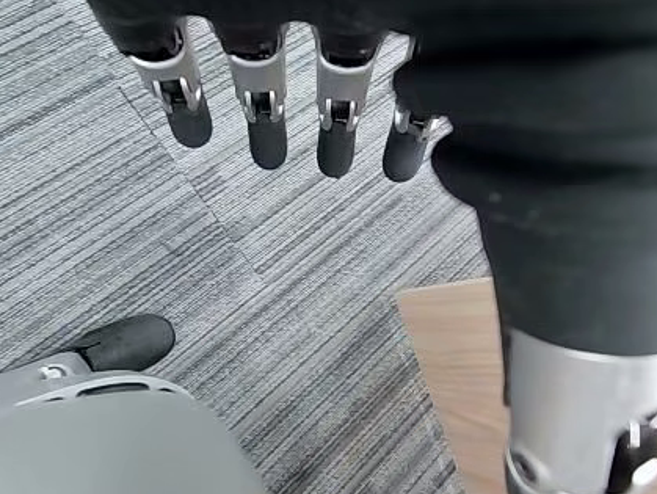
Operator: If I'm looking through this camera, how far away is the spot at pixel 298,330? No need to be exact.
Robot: 26 inches
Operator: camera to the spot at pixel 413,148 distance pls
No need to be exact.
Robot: 7 inches
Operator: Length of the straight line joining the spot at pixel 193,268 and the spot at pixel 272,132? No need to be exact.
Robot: 18 inches
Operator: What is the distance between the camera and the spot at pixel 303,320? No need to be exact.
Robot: 26 inches
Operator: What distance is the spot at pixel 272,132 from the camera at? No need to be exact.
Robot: 7 inches
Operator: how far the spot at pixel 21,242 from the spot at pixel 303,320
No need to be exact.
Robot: 14 inches
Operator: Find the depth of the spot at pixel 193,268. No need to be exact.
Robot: 24 inches
